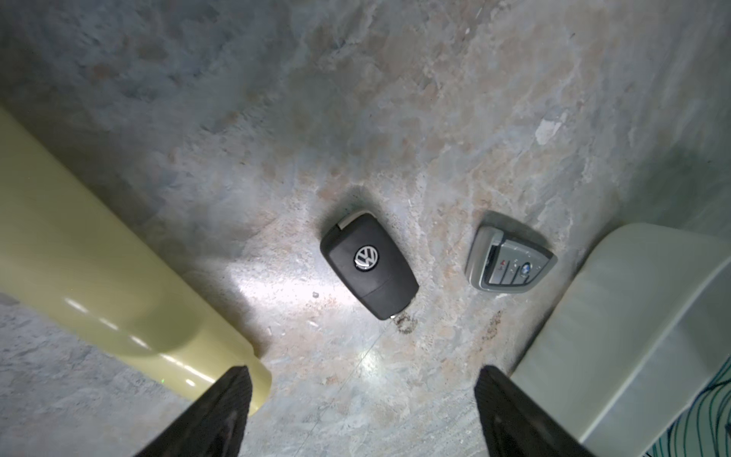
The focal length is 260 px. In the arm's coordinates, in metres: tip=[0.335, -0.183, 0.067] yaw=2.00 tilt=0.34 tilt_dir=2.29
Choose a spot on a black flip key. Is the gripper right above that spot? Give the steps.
Black flip key: at (359, 250)
Spot straight below the gripper: (327, 288)
Offset right in the image ≈ 0.014 m
Offset up in the image ≈ 0.028 m
Image right, in the arm's axes = (cos(yaw), sin(yaw)) = (cos(2.00), sin(2.00)) = (-0.416, 0.909)
Image up, in the arm's axes = (-sin(yaw), cos(yaw)) = (-0.909, -0.416)
Move = offset right × image right + offset up × image up = 0.014 × (-0.416, 0.909) + 0.028 × (-0.909, -0.416) = (-0.031, 0.001) m
Goal = tip + move = (0.335, -0.183) + (-0.031, 0.001) = (0.304, -0.182) m
Distance to move = √((-0.031)² + 0.001²) = 0.031 m
Lined up (within 0.02 m)? 0.031 ≥ 0.02, so no
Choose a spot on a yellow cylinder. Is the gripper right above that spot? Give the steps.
Yellow cylinder: at (80, 269)
Spot straight below the gripper: (327, 288)
Offset right in the image ≈ -0.083 m
Offset up in the image ≈ 0.042 m
Image right, in the arm's axes = (cos(yaw), sin(yaw)) = (cos(2.00), sin(2.00)) = (-0.416, 0.909)
Image up, in the arm's axes = (-sin(yaw), cos(yaw)) = (-0.909, -0.416)
Move = offset right × image right + offset up × image up = -0.083 × (-0.416, 0.909) + 0.042 × (-0.909, -0.416) = (-0.004, -0.093) m
Goal = tip + move = (0.335, -0.183) + (-0.004, -0.093) = (0.331, -0.276) m
Distance to move = √((-0.004)² + (-0.093)²) = 0.093 m
Lined up (within 0.02 m)? 0.093 ≥ 0.02, so no
